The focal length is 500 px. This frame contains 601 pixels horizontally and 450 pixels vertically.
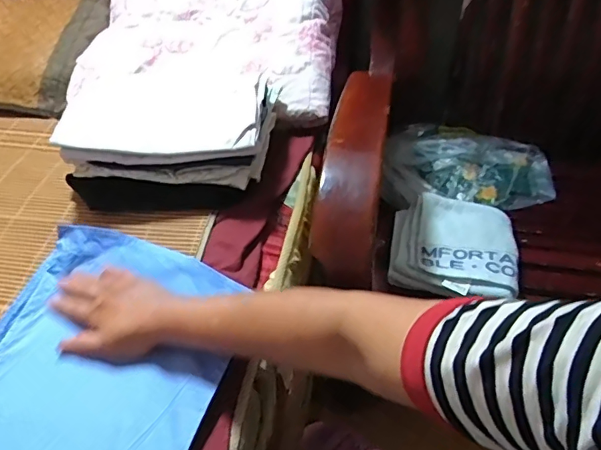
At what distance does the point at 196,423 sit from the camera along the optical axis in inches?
18.97

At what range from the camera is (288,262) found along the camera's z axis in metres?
0.653

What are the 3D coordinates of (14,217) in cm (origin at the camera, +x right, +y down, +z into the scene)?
(-41.1, -1.0, 72.2)

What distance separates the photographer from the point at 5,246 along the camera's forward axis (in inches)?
27.00

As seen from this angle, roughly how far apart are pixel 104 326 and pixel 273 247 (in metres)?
0.229

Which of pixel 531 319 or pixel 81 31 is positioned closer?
pixel 531 319

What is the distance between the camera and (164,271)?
2.048ft

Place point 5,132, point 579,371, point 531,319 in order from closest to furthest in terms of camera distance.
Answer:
point 579,371 < point 531,319 < point 5,132

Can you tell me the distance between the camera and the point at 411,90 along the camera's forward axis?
107.4 cm

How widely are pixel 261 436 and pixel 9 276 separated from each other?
382 millimetres

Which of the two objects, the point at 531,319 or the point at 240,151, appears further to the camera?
the point at 240,151

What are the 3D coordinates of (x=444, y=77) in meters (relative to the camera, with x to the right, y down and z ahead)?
(0.302, -0.309, 1.054)

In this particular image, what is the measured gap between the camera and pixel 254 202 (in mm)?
703

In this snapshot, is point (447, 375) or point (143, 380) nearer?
point (447, 375)

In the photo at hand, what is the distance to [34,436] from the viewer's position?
0.500m

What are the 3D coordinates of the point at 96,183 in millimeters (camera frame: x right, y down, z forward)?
(-285, -59, 704)

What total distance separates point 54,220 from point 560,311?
65.2cm

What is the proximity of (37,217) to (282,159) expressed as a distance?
0.365 metres

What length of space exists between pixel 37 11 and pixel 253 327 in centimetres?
89.6

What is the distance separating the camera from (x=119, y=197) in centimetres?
71.3

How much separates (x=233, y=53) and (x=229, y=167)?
0.296 meters

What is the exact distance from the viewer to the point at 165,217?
0.687 meters

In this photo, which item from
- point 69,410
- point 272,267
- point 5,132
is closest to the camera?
point 69,410
